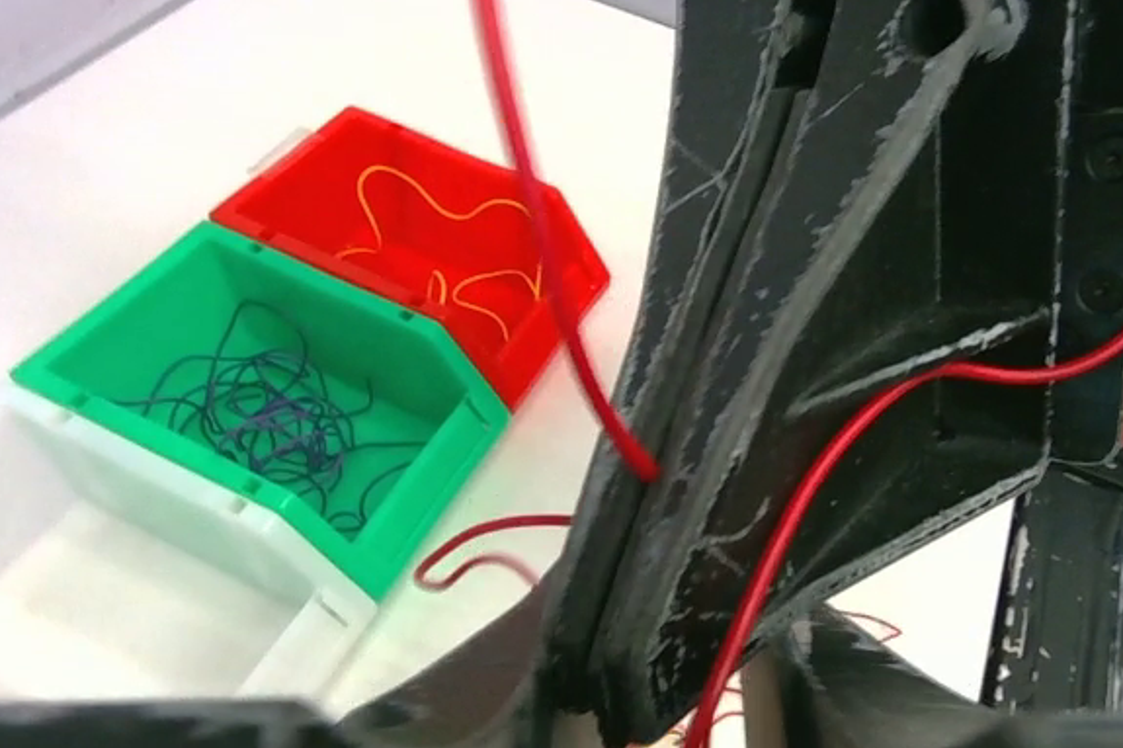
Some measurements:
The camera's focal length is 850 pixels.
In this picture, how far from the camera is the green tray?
44.4 cm.
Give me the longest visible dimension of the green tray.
18.2 cm.
